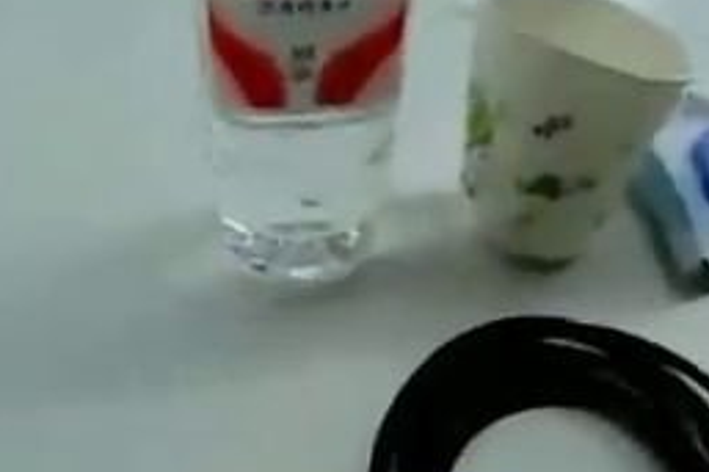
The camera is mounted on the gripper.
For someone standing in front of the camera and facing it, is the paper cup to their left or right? left
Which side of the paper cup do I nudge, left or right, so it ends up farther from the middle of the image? left
